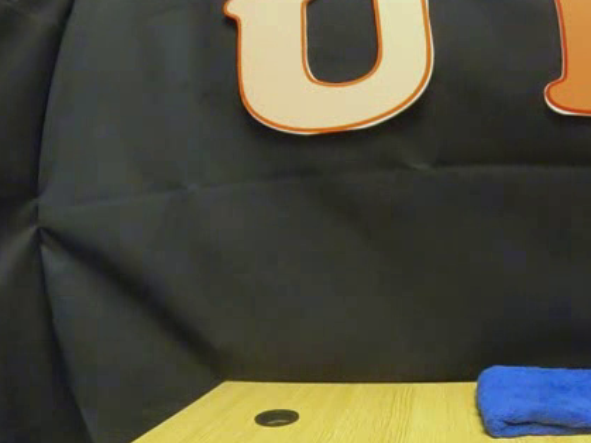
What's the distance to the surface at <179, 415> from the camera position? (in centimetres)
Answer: 54.0
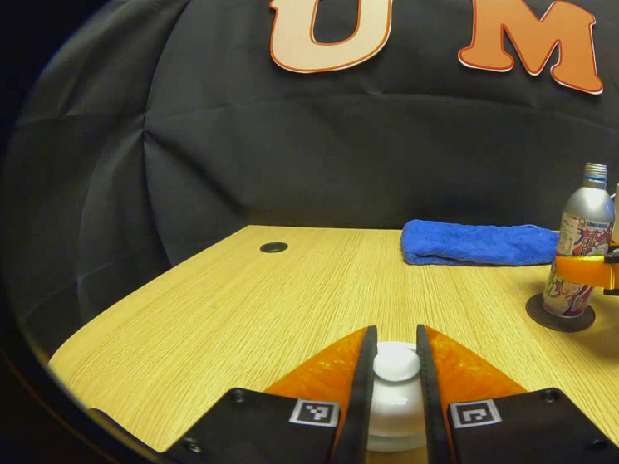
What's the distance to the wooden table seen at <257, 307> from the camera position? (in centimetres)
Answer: 32.9
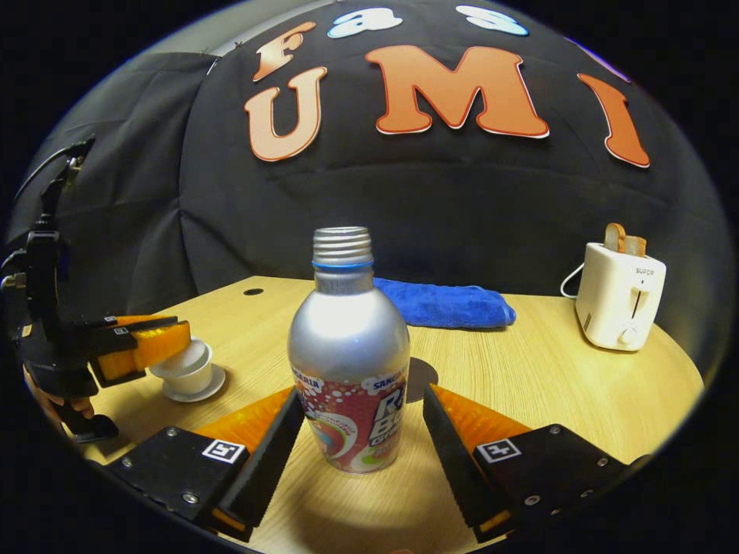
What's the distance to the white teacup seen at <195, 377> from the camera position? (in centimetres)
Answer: 18.6
